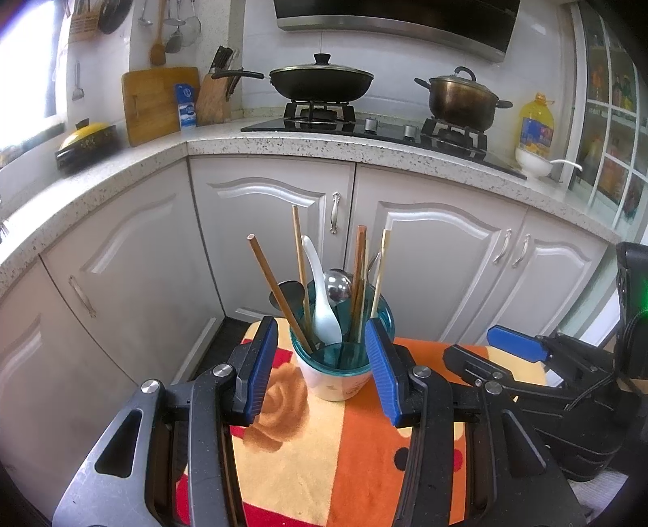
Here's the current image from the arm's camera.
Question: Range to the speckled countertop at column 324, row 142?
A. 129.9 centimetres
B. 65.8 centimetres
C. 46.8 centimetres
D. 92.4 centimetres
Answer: C.

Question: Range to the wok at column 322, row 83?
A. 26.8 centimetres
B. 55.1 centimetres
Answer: B.

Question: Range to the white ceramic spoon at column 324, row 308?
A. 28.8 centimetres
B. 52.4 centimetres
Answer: A.

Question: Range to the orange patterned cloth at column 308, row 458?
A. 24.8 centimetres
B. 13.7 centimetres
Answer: A.

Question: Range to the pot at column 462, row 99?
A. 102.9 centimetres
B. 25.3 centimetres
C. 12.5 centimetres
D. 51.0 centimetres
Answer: D.

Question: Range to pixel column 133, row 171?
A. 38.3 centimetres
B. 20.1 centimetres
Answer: A.

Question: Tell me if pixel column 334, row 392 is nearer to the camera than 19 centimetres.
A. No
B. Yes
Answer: A.

